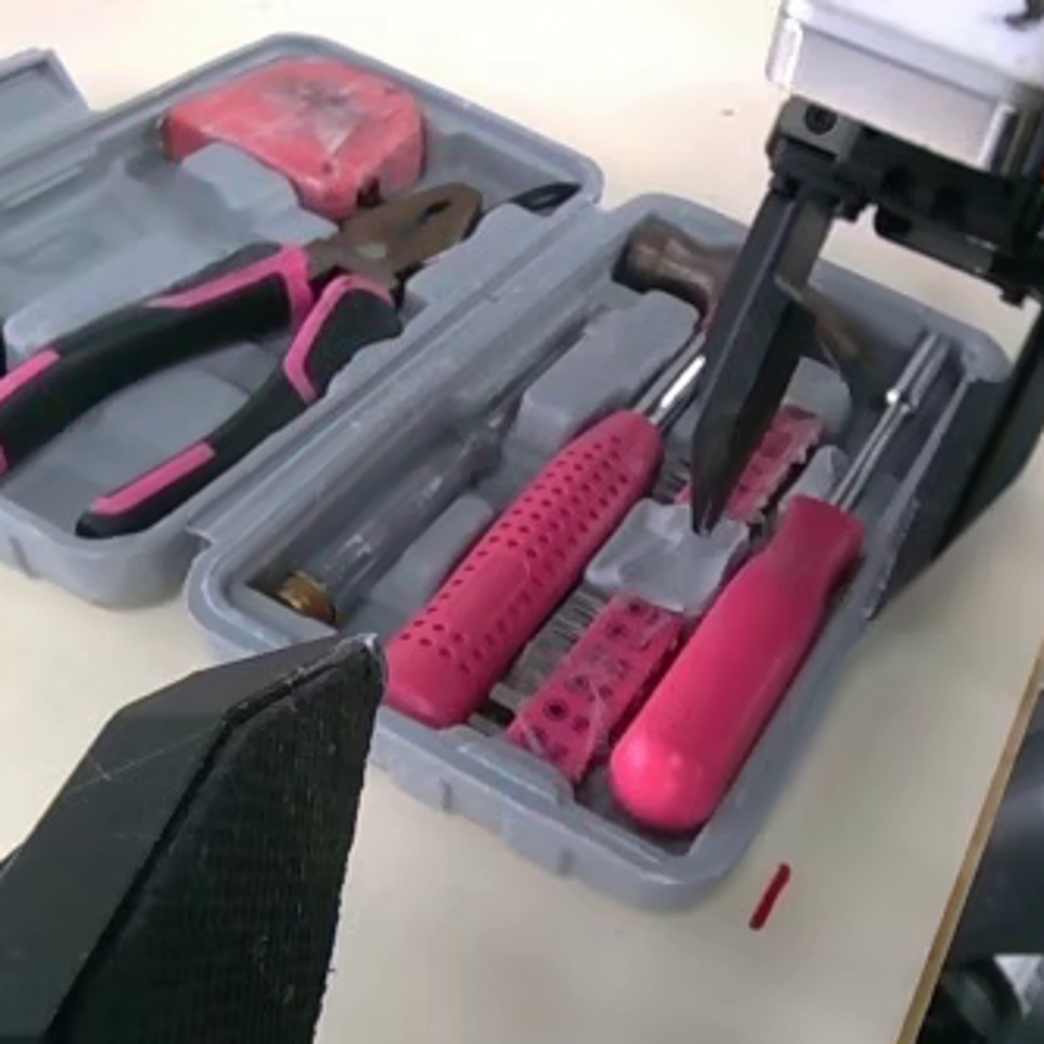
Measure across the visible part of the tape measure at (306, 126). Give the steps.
True size: about 6.3 cm
Opposite edges: (208, 88), (421, 171)
Size in the image = sqrt((421 - 208)^2 + (171 - 88)^2) = 229 px
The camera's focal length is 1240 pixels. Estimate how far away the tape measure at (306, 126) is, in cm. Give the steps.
Distance = focal length * true size / size in the image = 1240 * 6.3 / 229 = 34.1 cm
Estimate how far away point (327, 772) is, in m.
0.087
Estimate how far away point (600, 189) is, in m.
0.355
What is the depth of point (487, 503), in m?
0.276
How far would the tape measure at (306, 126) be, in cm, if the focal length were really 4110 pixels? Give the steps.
Distance = focal length * true size / size in the image = 4110 * 6.3 / 229 = 113.1 cm
